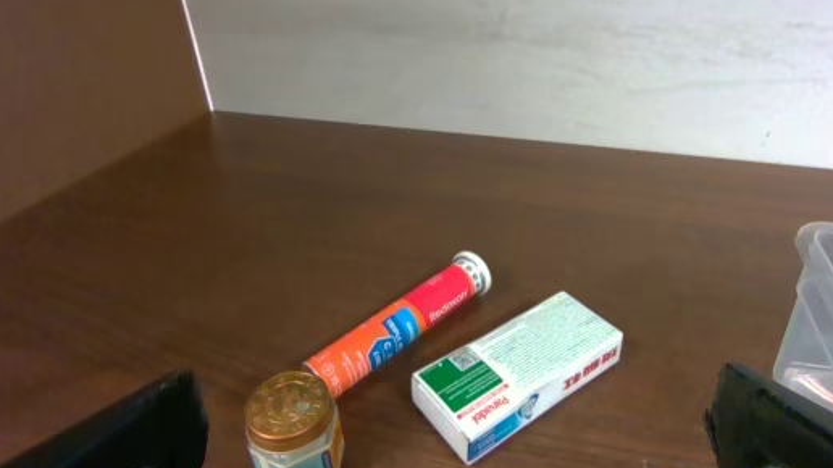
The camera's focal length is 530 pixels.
What lateral correction lines the TCP up with the jar? -> 7.3 cm to the left
how far sideways is the container @ (485, 391) from the tool tip -> 1.2 cm to the right
The container @ (485, 391): how far in front of the fingers, along the direction the hand points? -> 13.4 cm
